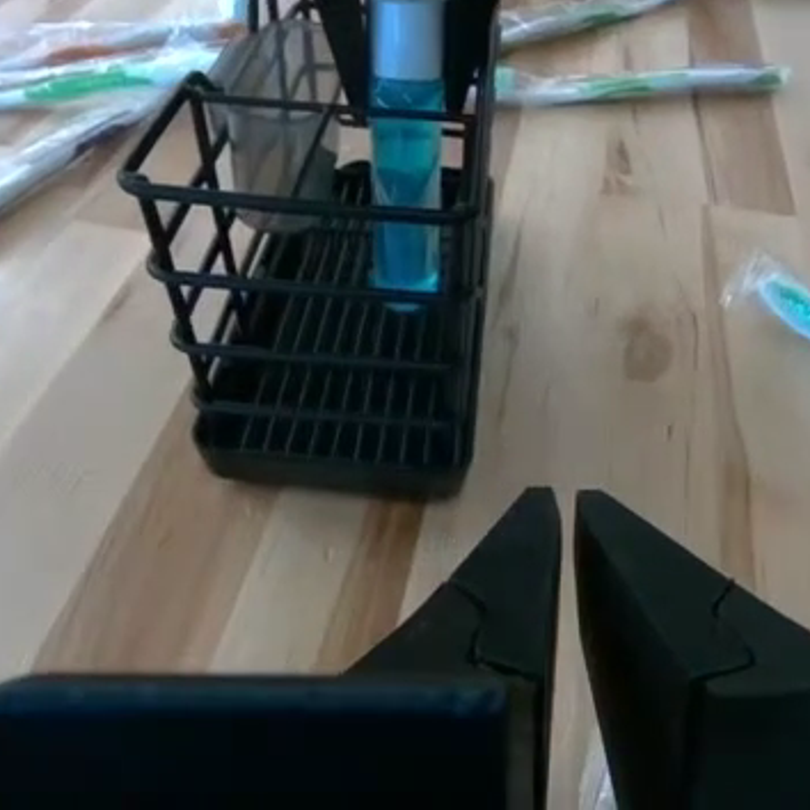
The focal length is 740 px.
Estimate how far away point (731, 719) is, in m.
0.051
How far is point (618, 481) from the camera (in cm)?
23.2
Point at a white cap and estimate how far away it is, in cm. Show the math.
Location: (392, 67)
Edge pixels: (371, 33), (442, 33)
Size in pixels = 442 - 371 = 71 px
Physical size: about 1.9 cm
Depth = focal length * physical size / size in pixels = 740 * 1.9 / 71 = 19.8 cm
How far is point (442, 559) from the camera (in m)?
0.210
